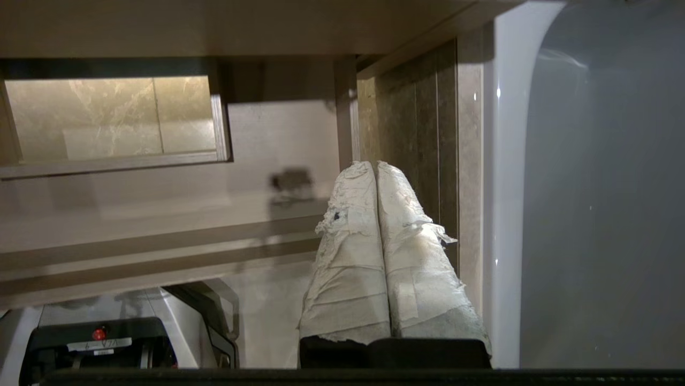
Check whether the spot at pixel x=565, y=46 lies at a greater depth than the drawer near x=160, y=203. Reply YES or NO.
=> YES
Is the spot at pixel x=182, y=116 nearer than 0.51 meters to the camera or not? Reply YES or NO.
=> NO
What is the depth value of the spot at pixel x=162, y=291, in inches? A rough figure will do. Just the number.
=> 32
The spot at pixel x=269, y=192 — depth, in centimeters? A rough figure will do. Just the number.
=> 82
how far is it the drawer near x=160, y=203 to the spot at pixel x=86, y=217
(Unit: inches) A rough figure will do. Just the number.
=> 6
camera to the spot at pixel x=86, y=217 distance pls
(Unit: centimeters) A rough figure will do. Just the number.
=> 73
